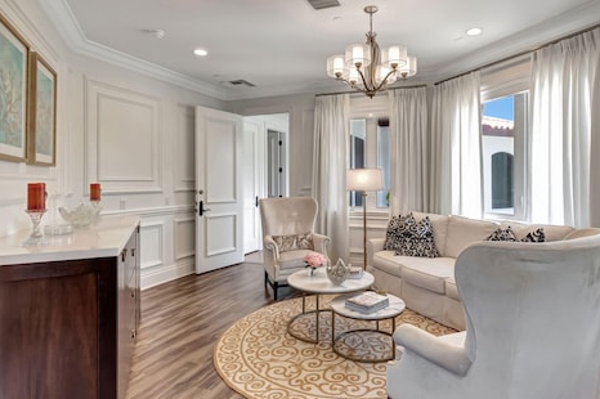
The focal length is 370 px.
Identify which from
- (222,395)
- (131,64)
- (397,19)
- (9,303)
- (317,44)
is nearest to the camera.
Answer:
(9,303)

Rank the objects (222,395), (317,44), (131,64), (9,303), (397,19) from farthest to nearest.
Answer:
1. (131,64)
2. (317,44)
3. (397,19)
4. (222,395)
5. (9,303)

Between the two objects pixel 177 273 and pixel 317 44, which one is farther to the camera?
pixel 177 273

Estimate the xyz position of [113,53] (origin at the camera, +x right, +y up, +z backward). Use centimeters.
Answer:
(-198, 158, -418)

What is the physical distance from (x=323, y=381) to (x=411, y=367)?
937mm

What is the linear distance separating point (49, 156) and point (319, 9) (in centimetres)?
238

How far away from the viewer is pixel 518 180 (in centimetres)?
370

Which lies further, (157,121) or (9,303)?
(157,121)

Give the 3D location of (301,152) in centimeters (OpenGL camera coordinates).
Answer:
(5, 69, -545)

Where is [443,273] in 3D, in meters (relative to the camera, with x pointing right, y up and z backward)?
(1.26, -0.65, -3.16)

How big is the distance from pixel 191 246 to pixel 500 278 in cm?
467

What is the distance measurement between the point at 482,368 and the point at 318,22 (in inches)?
116

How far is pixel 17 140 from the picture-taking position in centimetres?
236

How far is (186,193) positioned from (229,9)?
9.19 ft

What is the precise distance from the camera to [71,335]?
1759 millimetres

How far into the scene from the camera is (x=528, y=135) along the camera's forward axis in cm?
359

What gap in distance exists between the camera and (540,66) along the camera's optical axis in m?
3.14

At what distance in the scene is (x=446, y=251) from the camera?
3764mm

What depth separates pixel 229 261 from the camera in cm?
559

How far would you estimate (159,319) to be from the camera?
354 cm

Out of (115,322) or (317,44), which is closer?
(115,322)

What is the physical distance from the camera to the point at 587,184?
9.10ft

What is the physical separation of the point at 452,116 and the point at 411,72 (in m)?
1.46
